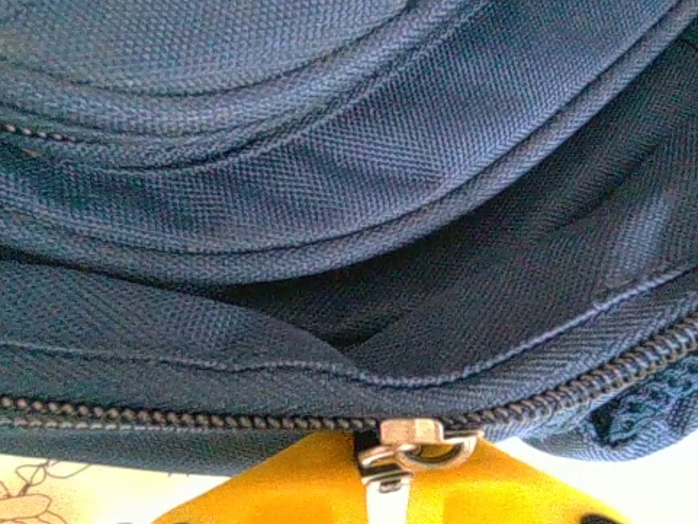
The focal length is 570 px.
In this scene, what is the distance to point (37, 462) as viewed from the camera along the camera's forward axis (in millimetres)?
107

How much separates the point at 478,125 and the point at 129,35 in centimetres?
5.5

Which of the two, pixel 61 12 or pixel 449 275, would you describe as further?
pixel 449 275

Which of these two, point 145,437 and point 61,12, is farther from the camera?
point 145,437

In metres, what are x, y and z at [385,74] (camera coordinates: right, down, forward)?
(0.006, -0.030, 0.090)

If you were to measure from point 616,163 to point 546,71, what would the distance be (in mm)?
25

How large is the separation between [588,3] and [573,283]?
51mm

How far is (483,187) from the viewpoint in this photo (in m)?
0.101

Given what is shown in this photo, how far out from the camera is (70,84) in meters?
0.075

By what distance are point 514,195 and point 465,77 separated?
0.089 ft

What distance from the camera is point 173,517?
67 millimetres

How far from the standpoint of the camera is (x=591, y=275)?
0.294 feet

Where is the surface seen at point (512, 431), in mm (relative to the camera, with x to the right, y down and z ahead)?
(26, 26, 88)

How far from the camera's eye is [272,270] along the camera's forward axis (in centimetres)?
9.7

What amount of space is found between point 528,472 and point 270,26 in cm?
7.0

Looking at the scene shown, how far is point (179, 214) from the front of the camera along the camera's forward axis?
91mm

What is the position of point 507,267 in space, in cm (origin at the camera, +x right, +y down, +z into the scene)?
(2.7, 0.1, 9.7)

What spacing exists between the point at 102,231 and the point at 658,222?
9.0cm

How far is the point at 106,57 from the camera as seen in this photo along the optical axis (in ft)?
0.248

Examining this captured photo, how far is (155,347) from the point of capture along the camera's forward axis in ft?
0.279
